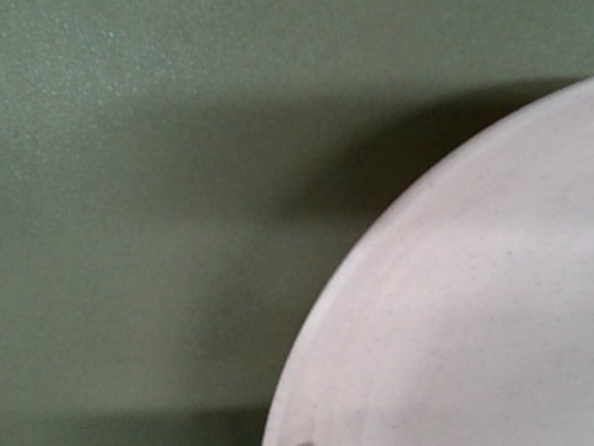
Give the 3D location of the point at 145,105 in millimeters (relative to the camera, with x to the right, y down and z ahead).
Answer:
(-36, -28, 159)

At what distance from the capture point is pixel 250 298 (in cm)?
16.7

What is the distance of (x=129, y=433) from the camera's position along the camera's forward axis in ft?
0.568

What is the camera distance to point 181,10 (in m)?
0.155

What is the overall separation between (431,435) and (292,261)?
6.0 cm

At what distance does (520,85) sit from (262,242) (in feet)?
0.240

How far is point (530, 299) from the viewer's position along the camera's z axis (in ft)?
0.544

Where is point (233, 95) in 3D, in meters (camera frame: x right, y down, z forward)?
(-0.015, -0.030, 0.159)

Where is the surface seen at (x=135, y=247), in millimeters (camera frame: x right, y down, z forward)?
(-41, 6, 164)

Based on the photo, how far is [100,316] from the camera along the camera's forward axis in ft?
0.549

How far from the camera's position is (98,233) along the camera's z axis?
0.164 metres

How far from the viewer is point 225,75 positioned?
158 mm

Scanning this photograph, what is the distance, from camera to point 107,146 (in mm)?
160

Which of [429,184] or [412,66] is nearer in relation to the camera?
[429,184]

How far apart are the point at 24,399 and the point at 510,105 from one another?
14.6 centimetres

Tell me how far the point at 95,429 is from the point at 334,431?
65 mm

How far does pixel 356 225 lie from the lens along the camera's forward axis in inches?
6.53

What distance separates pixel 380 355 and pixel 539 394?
1.76 inches

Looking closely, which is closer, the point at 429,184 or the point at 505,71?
the point at 429,184

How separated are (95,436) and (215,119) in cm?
9.1

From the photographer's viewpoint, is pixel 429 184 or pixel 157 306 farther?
pixel 157 306
